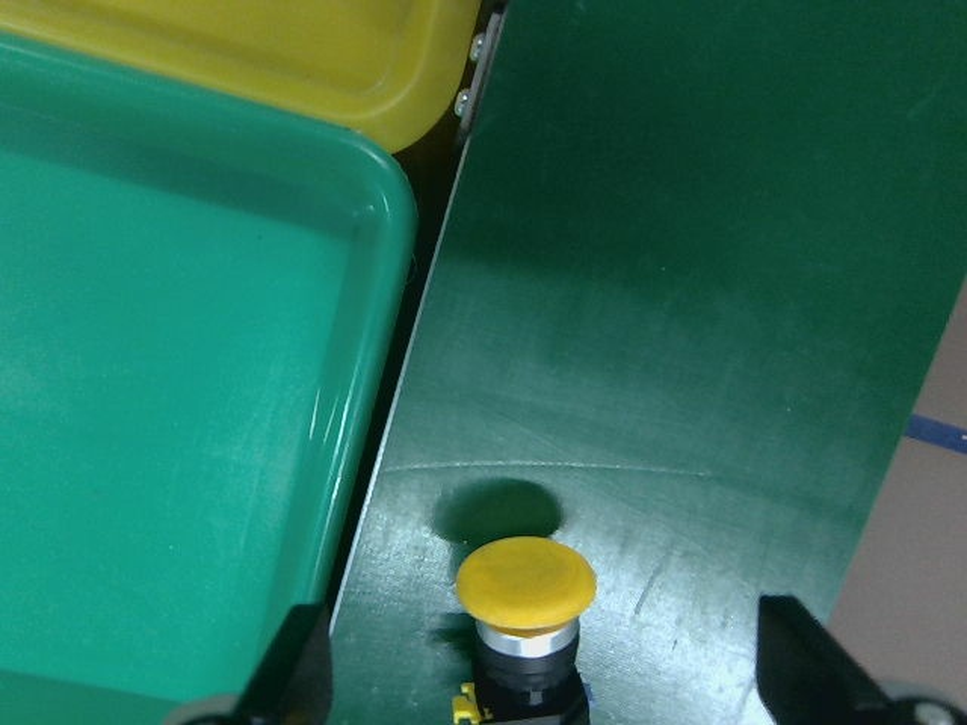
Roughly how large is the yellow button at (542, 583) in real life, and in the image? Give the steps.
Actual size ≈ 3.9 cm
Edge pixels: (457, 583), (594, 583)
Size in the image = 594 − 457 = 137 px
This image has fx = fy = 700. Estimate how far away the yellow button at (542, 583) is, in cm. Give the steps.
Distance = focal length × actual size ÷ size in the image = 700 × 3.9 ÷ 137 = 19.9 cm
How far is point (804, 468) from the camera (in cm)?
21.3
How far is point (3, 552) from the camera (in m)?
0.26
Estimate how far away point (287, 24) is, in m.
0.23
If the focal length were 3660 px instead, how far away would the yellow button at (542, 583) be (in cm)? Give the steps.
Distance = focal length × actual size ÷ size in the image = 3660 × 3.9 ÷ 137 = 104.2 cm
